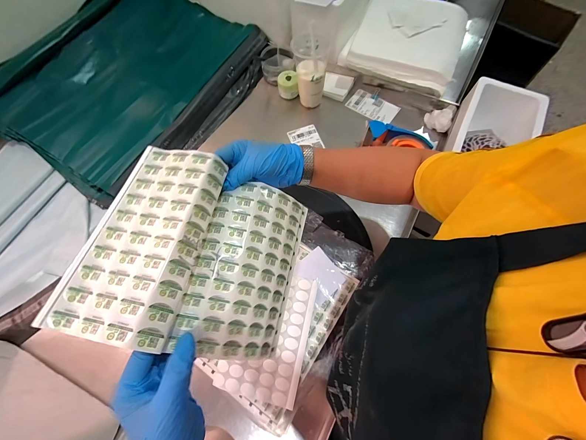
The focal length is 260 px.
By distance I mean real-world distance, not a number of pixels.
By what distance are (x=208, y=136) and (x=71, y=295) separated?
1.819ft

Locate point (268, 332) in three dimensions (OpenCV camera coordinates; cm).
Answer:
(-3.0, 13.7, 31.5)

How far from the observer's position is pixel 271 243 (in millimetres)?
328

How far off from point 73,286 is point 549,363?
0.371 m

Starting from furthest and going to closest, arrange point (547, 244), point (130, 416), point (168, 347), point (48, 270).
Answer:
1. point (48, 270)
2. point (168, 347)
3. point (130, 416)
4. point (547, 244)

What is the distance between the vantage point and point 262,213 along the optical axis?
0.327 m

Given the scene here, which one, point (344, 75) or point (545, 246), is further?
point (344, 75)

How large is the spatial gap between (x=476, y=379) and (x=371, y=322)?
10.7 cm

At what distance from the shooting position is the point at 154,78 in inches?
30.72

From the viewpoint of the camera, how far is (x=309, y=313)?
18.59 inches

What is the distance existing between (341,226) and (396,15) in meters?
0.575

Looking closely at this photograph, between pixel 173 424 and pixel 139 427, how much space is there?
1.04 inches

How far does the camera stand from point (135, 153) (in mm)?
659

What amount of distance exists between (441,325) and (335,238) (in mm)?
308

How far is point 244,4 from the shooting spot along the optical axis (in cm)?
75.7

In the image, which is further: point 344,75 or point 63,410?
point 344,75

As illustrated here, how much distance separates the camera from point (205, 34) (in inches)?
31.67

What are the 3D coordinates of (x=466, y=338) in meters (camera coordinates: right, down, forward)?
(0.139, 0.094, 0.206)

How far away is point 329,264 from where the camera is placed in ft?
1.645

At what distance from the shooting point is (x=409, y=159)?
36.8 cm

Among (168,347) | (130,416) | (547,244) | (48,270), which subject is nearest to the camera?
(547,244)

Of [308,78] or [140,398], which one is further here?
[308,78]

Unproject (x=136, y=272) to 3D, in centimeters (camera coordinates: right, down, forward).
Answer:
(-14.4, 4.9, 23.8)
